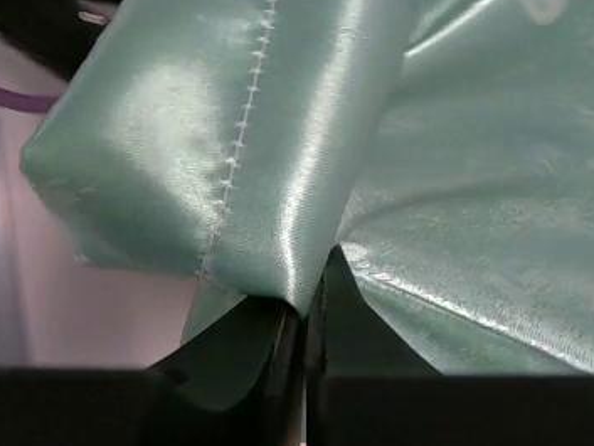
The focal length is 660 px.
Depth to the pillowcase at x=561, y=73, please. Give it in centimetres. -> Depth: 28.5 cm.
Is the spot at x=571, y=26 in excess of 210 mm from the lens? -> yes
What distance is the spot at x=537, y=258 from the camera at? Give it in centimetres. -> 27.4 cm from the camera.
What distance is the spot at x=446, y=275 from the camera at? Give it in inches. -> Depth: 10.4 in.
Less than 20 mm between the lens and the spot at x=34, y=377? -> no
